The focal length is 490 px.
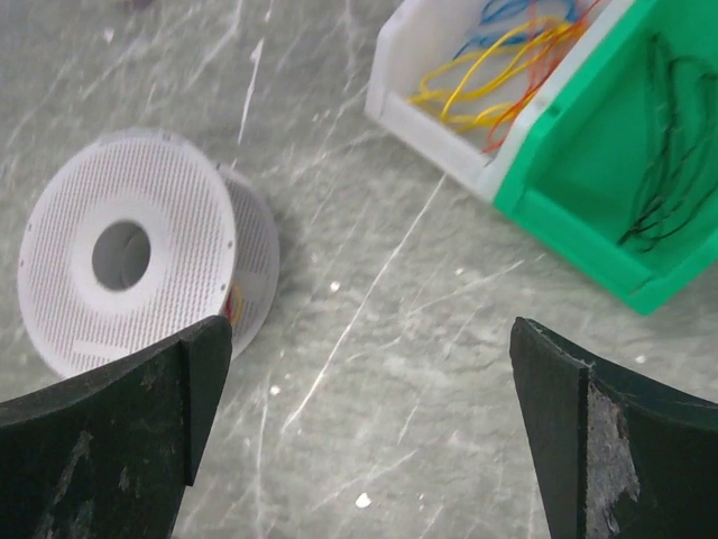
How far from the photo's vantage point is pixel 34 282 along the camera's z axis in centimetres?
39.7

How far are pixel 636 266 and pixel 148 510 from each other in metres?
0.278

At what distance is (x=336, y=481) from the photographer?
1.195 ft

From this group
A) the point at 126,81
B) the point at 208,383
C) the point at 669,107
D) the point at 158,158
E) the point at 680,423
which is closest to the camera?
the point at 680,423

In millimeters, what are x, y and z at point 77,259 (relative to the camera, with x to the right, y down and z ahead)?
(-217, -7, 388)

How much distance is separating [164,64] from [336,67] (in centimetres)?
18.1

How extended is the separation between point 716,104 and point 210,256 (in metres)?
0.363

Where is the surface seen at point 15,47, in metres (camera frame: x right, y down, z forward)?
(-0.375, -0.242, 0.549)

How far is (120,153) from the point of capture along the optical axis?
0.389 m

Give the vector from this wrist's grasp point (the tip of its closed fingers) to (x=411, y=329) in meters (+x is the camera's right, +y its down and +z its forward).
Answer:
(0.036, 0.027, 0.213)

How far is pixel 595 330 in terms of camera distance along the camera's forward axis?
322 millimetres

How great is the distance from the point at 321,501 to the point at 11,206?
430 millimetres

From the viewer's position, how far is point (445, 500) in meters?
0.337

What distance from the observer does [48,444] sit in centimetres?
7.3

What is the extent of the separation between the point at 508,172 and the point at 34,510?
0.289 m

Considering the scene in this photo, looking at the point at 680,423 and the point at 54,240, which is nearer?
the point at 680,423

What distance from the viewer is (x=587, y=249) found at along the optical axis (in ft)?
0.961

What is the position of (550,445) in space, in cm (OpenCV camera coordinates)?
(4.4, 4.1, 11.0)

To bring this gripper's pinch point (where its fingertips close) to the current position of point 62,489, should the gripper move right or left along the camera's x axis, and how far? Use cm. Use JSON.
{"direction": "left", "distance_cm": 4.8}

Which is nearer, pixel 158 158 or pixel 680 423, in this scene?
pixel 680 423

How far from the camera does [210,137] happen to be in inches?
17.62

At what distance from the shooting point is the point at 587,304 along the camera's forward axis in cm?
32.6

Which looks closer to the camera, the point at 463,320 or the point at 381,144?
the point at 463,320

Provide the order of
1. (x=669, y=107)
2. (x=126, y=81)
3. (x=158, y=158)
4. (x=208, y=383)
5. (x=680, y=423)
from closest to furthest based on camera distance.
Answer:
(x=680, y=423), (x=208, y=383), (x=669, y=107), (x=158, y=158), (x=126, y=81)

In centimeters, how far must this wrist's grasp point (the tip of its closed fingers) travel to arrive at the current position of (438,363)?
21.7

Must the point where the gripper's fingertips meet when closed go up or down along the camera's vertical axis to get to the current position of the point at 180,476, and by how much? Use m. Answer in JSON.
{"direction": "down", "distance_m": 0.030}

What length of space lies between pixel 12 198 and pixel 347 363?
40.0 centimetres
